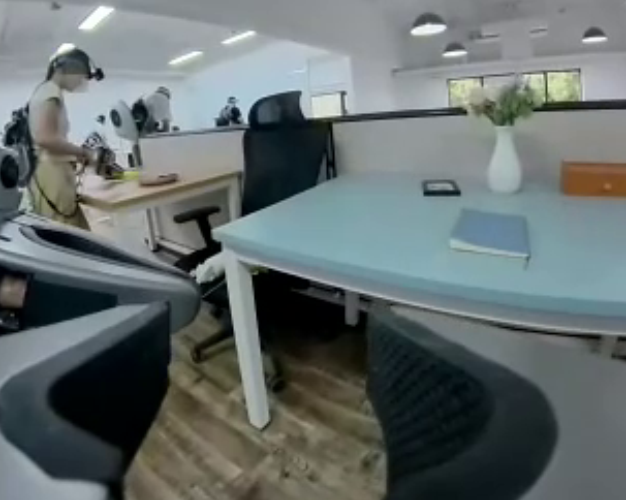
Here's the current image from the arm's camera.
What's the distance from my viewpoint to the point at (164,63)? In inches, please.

Around 183.3 inches.

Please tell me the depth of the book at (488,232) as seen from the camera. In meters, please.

Somewhere near 0.629 meters.

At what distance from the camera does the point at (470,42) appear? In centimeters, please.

Maybe 509.4 centimeters.

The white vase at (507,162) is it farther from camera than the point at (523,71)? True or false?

False

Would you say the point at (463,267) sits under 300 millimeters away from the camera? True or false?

False

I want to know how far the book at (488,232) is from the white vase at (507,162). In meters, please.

Straight line: 0.375 meters.

